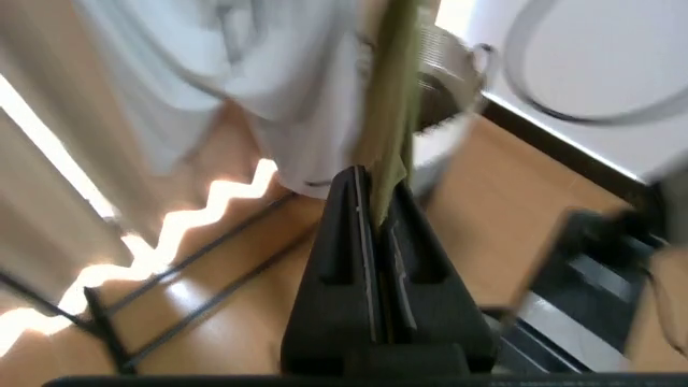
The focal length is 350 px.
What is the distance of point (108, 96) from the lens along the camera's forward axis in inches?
29.45

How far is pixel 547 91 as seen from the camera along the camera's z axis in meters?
1.236

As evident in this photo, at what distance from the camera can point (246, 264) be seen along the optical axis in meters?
1.074

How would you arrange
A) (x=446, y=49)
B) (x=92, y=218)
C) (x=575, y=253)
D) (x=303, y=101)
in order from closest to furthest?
(x=575, y=253) < (x=303, y=101) < (x=92, y=218) < (x=446, y=49)

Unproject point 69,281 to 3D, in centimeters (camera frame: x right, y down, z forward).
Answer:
(-77.1, 24.6, 99.2)

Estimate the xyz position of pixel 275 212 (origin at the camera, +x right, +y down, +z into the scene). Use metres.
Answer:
(-0.221, 0.060, 1.189)

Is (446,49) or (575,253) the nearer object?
(575,253)

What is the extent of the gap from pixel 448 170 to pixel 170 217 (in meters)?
0.965

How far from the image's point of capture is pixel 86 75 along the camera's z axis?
27.57 inches

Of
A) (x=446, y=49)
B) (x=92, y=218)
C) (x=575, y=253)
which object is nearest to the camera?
(x=575, y=253)

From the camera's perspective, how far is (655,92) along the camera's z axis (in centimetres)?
101.0

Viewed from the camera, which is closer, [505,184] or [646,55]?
[646,55]

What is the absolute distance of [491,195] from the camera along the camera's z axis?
123.8 centimetres

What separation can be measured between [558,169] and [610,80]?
36.1 centimetres

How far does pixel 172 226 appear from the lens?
1126mm

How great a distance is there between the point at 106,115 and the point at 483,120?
1300mm

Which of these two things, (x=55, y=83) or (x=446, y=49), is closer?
(x=55, y=83)

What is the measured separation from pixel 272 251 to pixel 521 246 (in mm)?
793

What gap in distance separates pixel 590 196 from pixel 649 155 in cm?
21.7

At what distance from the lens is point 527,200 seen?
4.048ft

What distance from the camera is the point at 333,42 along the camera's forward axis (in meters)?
0.562

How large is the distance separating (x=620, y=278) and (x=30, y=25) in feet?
3.305

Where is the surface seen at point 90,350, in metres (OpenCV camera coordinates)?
(-0.663, 0.414, 0.926)
